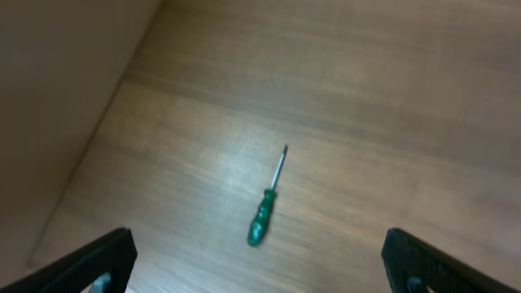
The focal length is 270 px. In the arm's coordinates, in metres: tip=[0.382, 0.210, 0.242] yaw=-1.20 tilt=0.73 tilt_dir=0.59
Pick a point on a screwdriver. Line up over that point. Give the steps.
Screwdriver: at (259, 225)
Spot straight below the gripper: (297, 223)
Error right in the image ≈ -0.046 m
Error up in the image ≈ -0.002 m
Image right, in the arm's axes = (cos(yaw), sin(yaw)) = (cos(-1.20), sin(-1.20)) = (0.362, -0.932)
Image up, in the arm's axes = (-sin(yaw), cos(yaw)) = (0.932, 0.362)
Move = error right * image right + error up * image up = -0.046 * (0.362, -0.932) + (-0.002) * (0.932, 0.362) = (-0.019, 0.042) m
New position = tip + move = (0.382, 0.210) + (-0.019, 0.042) = (0.363, 0.252) m
Length of the move = sqrt((-0.019)^2 + 0.042^2) = 0.046 m
Lined up before moving (within 0.02 m)? 0.046 >= 0.02, so no
